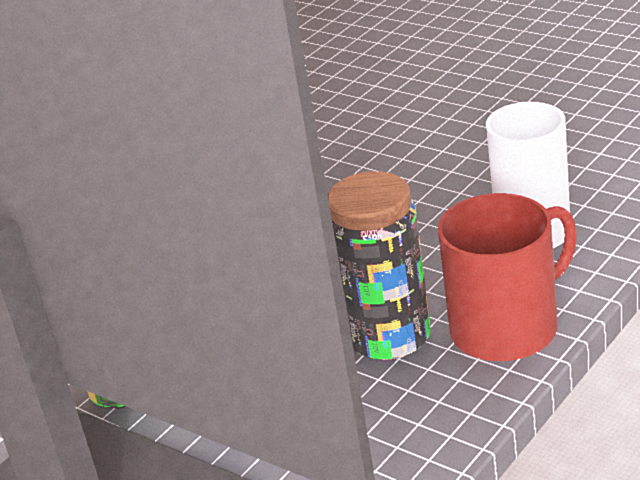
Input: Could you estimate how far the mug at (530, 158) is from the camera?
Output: 1141 mm
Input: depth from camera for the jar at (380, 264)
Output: 1043 mm
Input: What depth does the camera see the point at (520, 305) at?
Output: 1052 mm
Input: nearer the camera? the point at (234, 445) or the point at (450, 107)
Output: the point at (234, 445)
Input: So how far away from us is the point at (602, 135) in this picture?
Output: 1335 mm
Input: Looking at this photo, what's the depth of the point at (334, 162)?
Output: 1366 mm
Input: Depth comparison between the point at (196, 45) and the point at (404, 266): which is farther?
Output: the point at (404, 266)
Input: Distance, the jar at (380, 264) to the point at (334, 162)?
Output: 338 mm
